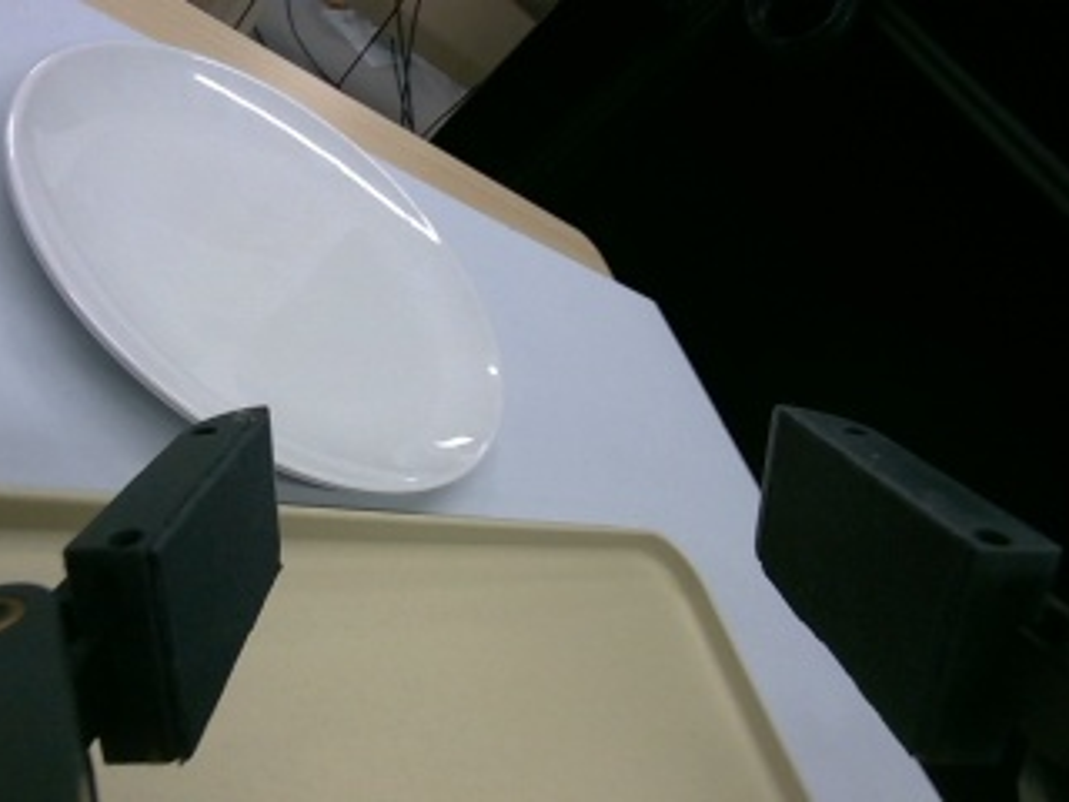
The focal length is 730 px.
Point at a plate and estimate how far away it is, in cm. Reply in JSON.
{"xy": [258, 252], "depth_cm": 27.3}
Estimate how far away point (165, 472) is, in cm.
7.9
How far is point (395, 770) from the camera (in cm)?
19.0
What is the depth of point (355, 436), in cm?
25.3
